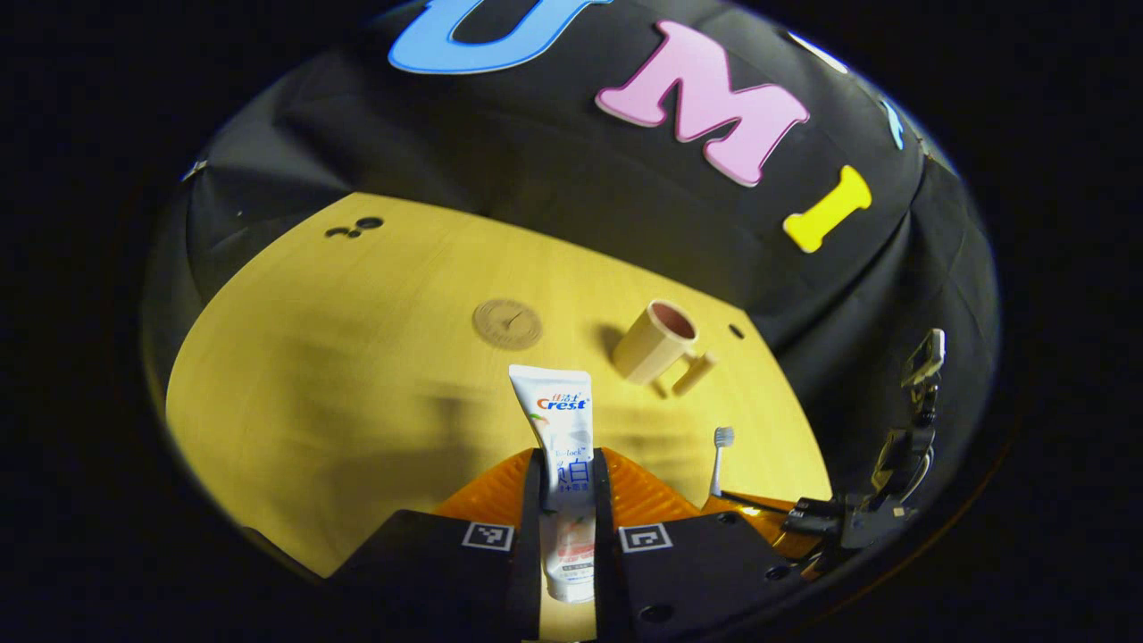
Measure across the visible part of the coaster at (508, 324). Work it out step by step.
Real size ≈ 9.4 cm
Edge pixels: (473, 325), (542, 325)
Apparent size = 542 - 473 = 69 px
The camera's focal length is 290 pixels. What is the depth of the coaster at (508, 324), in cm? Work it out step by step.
Depth = focal length * real size / apparent size = 290 * 9.4 / 69 = 39.5 cm
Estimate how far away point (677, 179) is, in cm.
43.0
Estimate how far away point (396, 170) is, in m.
0.40
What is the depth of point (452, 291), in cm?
36.8
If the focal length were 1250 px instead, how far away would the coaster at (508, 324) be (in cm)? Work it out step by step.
Depth = focal length * real size / apparent size = 1250 * 9.4 / 69 = 170.3 cm
